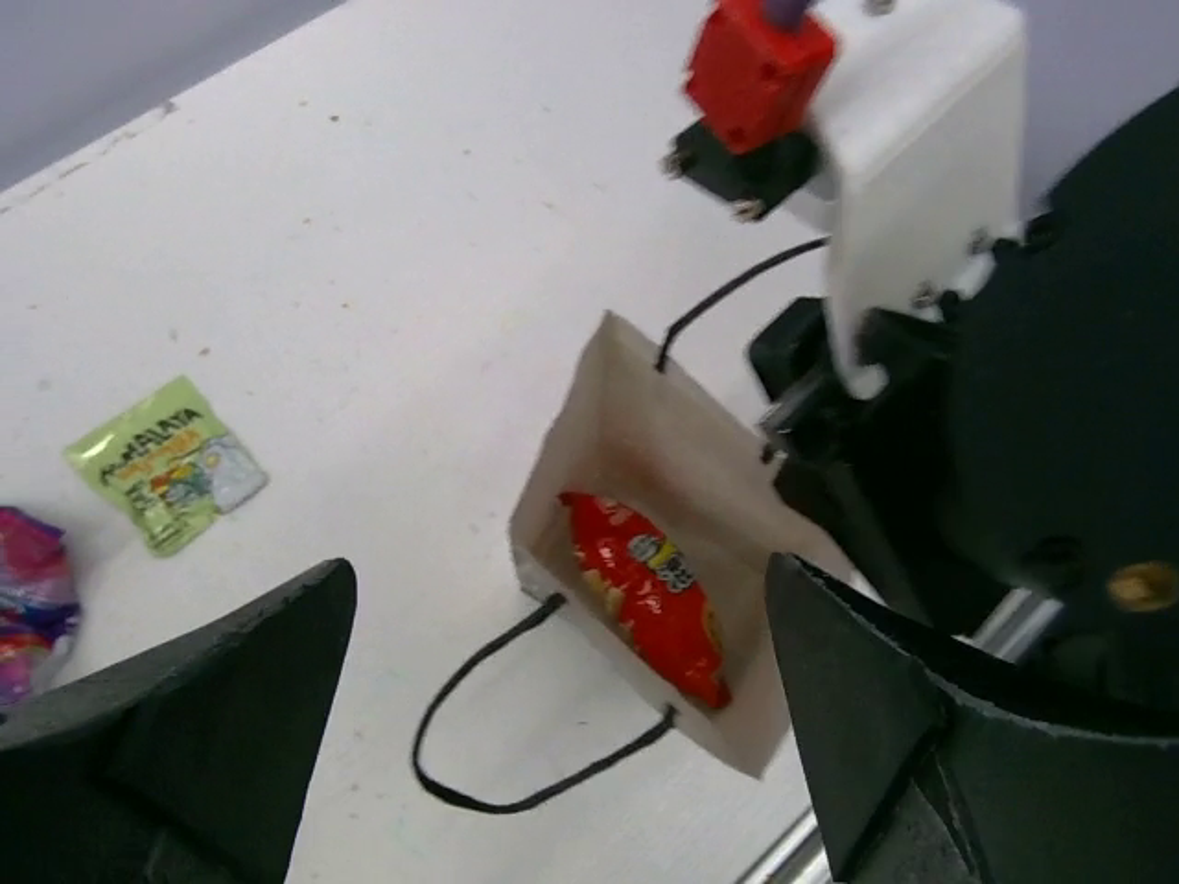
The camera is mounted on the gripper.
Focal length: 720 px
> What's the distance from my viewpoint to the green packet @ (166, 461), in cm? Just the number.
47.3
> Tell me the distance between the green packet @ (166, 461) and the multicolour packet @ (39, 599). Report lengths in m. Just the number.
0.106
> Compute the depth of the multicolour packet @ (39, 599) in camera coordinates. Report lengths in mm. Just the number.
422
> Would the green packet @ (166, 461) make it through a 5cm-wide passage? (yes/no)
no
